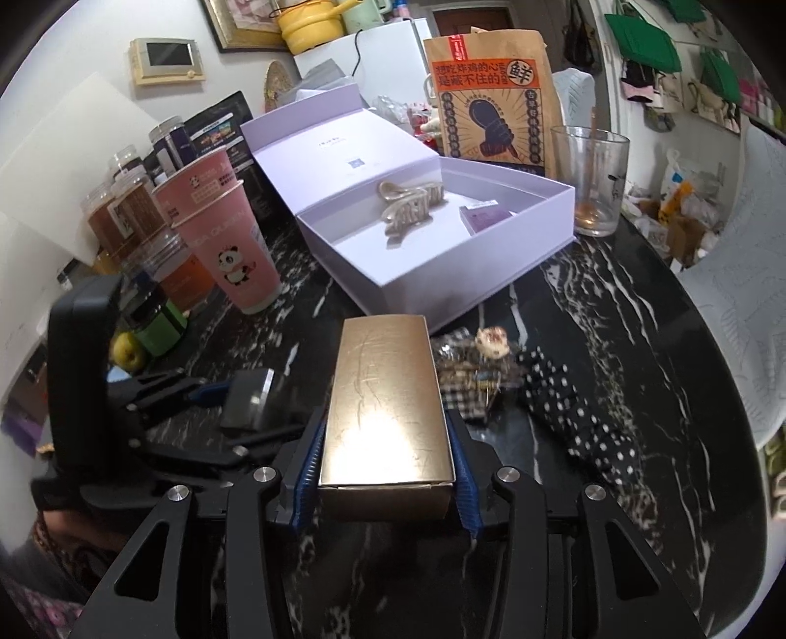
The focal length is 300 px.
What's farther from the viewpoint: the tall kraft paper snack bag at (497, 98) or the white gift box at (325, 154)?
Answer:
white gift box
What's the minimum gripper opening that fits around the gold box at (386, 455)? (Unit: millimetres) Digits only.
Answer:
40
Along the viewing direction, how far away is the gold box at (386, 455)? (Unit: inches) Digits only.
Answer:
3.5
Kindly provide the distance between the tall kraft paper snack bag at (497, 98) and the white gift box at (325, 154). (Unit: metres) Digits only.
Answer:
0.255
